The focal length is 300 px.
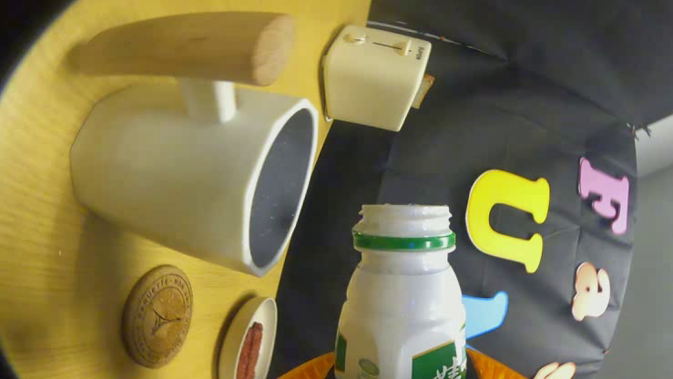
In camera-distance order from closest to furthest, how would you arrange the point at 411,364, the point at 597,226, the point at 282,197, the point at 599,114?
the point at 411,364 < the point at 282,197 < the point at 597,226 < the point at 599,114

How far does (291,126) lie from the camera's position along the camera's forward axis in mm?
133

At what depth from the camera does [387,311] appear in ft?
0.29

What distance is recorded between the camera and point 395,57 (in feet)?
1.38

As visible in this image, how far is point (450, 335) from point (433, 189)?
29.24 inches

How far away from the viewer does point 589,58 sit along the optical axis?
2.404ft

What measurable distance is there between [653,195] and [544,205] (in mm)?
1261

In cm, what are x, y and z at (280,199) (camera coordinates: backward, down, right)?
(-15.6, 0.6, -2.9)

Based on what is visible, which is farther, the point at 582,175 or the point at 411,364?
the point at 582,175

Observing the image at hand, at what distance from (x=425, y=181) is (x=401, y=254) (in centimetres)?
73.8

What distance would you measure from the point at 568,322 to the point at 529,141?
28.50 inches

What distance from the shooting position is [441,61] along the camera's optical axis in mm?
941

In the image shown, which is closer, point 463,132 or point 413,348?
point 413,348

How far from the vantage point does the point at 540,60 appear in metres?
0.85

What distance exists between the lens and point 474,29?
836mm

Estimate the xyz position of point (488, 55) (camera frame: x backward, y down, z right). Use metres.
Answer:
(-0.961, -0.642, 0.543)

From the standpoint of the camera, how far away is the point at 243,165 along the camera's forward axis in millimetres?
90
